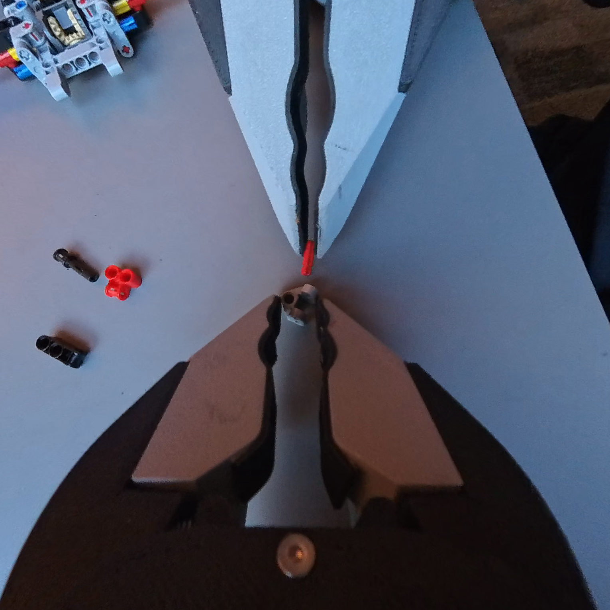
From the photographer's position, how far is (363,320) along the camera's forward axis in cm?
15.3

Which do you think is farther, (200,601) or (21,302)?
(21,302)

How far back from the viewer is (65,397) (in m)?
0.151

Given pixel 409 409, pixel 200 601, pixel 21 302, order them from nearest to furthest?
1. pixel 200 601
2. pixel 409 409
3. pixel 21 302

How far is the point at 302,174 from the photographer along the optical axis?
13.6 cm

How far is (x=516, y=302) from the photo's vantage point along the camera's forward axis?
0.492ft

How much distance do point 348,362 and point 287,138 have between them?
0.085 metres

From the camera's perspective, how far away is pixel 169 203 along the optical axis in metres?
0.177

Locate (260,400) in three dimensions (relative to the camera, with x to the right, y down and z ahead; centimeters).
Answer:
(-1.2, 2.5, 8.0)

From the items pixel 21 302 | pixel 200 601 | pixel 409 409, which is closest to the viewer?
pixel 200 601

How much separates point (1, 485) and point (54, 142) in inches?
7.32

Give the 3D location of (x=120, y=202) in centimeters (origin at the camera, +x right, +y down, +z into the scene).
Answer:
(-10.1, -5.5, 17.9)

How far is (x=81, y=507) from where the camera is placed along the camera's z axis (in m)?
0.056

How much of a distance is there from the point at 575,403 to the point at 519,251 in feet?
0.235

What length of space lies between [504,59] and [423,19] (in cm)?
125.9

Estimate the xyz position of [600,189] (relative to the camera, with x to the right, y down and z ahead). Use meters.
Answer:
(0.156, -0.060, 0.180)

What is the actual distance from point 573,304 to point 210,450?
0.166m

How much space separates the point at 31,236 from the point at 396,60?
0.642ft

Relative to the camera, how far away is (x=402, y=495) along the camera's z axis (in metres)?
0.060

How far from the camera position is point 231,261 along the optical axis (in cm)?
16.6

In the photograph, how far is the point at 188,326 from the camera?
6.20 inches

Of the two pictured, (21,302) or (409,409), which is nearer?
(409,409)
